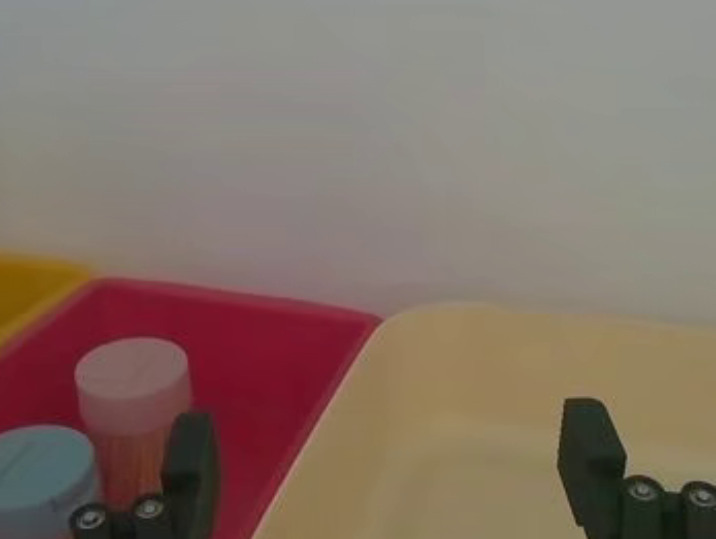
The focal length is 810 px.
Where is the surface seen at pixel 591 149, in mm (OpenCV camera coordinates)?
(119, -61, 414)

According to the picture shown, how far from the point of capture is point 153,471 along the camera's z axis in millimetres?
359

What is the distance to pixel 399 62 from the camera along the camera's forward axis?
0.424 m

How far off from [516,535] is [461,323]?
111mm

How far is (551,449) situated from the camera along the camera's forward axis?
43.0 cm

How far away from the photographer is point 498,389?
437 millimetres

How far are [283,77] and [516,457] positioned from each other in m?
0.240

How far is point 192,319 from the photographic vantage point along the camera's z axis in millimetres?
454

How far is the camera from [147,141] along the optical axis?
486 mm

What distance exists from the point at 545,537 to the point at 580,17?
24.7cm

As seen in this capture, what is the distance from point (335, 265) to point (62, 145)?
18.6 centimetres

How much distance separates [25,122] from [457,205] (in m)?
0.273

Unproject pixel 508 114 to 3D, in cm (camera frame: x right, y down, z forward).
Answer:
(7.8, -8.0, 41.9)

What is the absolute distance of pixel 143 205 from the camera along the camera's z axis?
505 mm

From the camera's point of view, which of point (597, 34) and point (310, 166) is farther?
point (310, 166)

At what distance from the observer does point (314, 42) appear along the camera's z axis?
0.432 meters

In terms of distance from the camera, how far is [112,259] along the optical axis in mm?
526

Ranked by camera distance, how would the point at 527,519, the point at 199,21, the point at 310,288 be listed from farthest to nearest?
the point at 310,288 → the point at 199,21 → the point at 527,519

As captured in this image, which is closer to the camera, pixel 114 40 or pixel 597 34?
pixel 597 34

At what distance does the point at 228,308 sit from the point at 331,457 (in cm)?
13.2

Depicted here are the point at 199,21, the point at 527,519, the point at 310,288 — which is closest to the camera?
the point at 527,519

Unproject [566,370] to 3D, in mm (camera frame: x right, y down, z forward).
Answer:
(109, 53, 425)
